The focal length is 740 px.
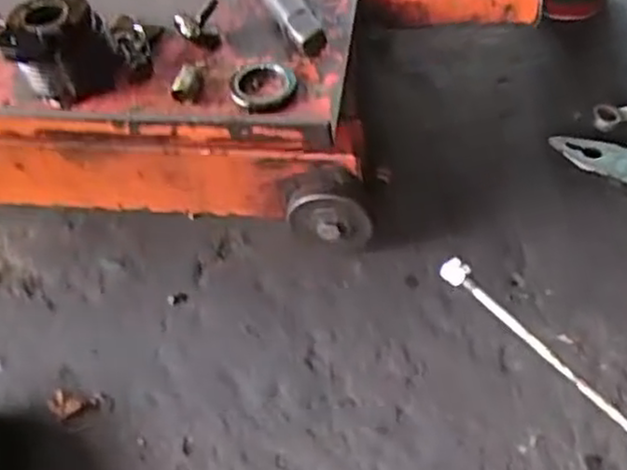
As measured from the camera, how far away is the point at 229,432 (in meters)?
0.398

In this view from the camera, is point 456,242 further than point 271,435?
Yes

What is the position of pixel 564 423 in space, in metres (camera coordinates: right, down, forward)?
(0.128, 0.096, 0.377)

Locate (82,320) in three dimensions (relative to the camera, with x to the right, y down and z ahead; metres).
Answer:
(-0.135, 0.049, 0.450)

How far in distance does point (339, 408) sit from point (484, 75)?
0.941 ft

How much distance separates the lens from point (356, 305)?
432 mm

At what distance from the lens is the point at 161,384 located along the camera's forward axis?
42.1 centimetres

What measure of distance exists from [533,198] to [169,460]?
26.4 cm

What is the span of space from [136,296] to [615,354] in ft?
0.909

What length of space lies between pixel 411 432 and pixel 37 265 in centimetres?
25.5

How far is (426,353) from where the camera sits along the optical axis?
41.2 centimetres

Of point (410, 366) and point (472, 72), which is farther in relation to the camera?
point (472, 72)

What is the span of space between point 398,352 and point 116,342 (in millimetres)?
163

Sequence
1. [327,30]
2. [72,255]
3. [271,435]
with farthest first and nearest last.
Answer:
[72,255], [271,435], [327,30]

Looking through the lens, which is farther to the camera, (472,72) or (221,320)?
(472,72)

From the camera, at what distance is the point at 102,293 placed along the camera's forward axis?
46.1 cm

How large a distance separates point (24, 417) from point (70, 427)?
2.8cm

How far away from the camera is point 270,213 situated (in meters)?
0.459

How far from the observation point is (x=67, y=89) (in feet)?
1.004

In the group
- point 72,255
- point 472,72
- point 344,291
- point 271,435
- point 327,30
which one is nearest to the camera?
point 327,30

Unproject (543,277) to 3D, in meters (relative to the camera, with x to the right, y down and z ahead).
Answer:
(0.136, 0.025, 0.434)

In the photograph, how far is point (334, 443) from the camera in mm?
390

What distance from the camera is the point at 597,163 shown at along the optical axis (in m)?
0.462
